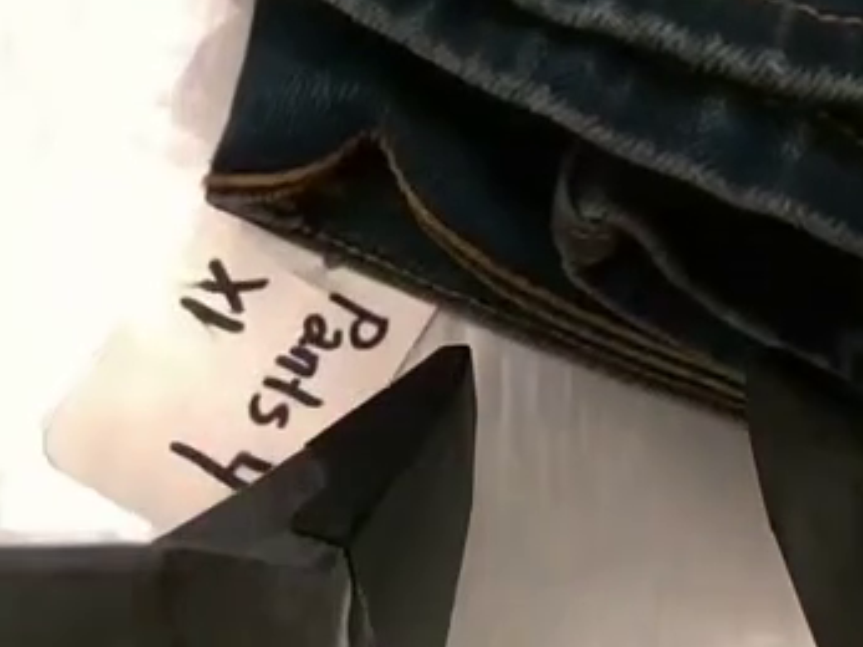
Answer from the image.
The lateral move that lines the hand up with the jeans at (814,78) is 0.02 metres right.
